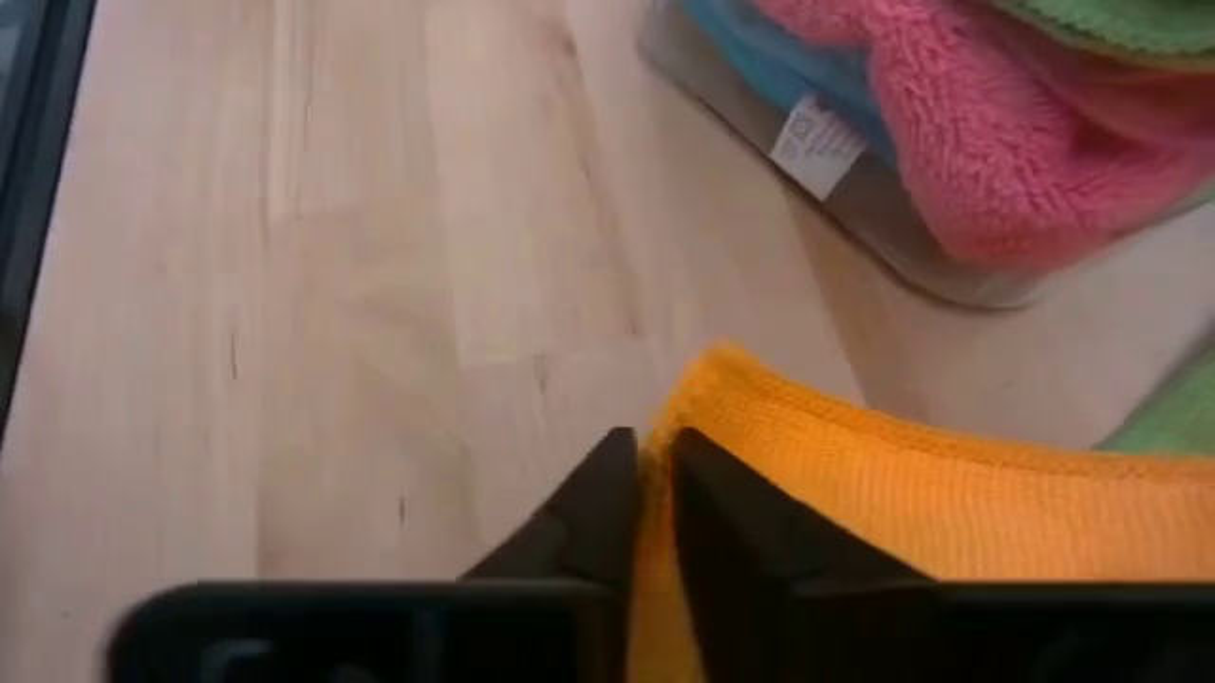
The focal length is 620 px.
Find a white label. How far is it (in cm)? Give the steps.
Pixel: (817, 150)
Edge pixels: (784, 123), (845, 171)
Span in the image = sqrt((845 - 784)^2 + (171 - 123)^2) = 78 px
Real span ≈ 2.0 cm
Distance = focal length * real span / span in the image = 620 * 2.0 / 78 = 15.9 cm
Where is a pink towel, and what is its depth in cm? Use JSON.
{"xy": [1035, 186], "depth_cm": 11.6}
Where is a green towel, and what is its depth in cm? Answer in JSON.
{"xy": [1170, 425], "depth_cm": 13.4}
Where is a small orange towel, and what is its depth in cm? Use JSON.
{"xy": [984, 509], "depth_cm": 12.3}
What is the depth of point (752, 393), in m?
0.14
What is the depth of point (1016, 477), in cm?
12.7
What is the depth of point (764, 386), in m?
0.14
